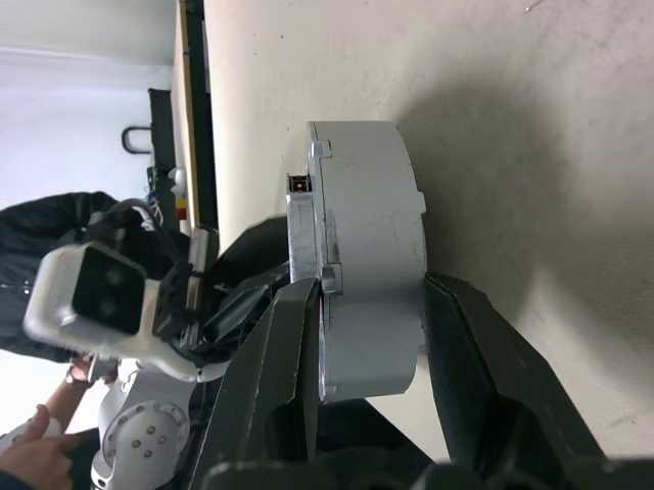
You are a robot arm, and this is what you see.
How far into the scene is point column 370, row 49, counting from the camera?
Looks like 0.162 m.
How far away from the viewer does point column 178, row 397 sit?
Maybe 0.286 m.
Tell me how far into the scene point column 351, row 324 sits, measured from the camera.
About 0.099 m.
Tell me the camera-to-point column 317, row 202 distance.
Close to 0.095 m.
